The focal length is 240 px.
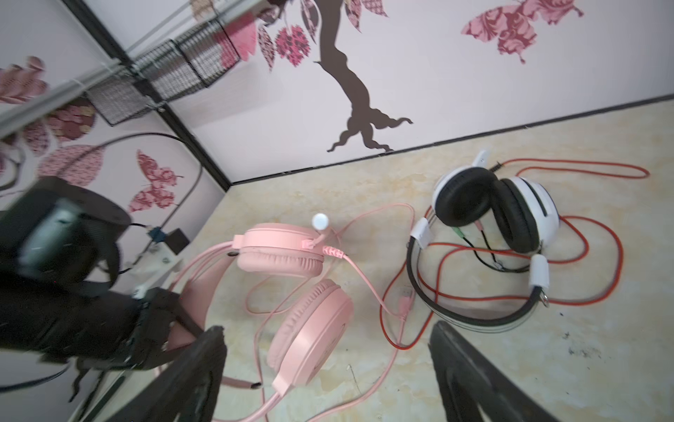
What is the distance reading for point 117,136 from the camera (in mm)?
657

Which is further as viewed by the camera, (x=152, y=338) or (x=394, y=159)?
(x=394, y=159)

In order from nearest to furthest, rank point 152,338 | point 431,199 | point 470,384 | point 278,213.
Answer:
point 470,384
point 152,338
point 431,199
point 278,213

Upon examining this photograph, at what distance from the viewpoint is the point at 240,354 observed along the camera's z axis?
42.1 centimetres

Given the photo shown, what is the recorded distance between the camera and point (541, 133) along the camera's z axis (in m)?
0.478

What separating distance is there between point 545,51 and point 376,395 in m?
0.642

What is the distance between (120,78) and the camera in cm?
65.3

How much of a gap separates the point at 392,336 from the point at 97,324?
13.38 inches

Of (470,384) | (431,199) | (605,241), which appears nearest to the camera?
(470,384)

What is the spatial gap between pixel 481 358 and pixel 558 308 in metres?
0.333

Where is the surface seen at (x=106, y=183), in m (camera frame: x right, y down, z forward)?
(-0.585, -0.040, 0.627)

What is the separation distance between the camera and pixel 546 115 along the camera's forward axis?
0.519m

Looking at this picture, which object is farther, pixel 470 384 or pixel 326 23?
pixel 326 23

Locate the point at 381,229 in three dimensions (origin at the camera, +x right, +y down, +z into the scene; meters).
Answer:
(0.111, 0.056, 0.480)

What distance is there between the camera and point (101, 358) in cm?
22.2

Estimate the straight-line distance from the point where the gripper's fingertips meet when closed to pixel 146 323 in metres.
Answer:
0.239

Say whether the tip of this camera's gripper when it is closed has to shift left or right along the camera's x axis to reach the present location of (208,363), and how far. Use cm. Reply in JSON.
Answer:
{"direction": "left", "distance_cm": 4.1}

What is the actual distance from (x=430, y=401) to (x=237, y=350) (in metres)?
0.324

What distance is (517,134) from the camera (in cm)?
50.1

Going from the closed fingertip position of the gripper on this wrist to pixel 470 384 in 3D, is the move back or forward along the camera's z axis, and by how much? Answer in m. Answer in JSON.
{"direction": "back", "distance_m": 0.023}

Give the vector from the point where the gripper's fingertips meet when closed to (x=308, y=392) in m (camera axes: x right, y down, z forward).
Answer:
(-0.026, 0.208, 0.244)

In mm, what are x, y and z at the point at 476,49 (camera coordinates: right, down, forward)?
(308, -289, 487)

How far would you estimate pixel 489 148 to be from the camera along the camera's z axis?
0.508 meters

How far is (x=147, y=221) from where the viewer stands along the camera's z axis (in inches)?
27.78

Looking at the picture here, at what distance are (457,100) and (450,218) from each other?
319 mm

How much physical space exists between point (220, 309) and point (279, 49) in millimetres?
580

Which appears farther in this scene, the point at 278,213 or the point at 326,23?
the point at 278,213
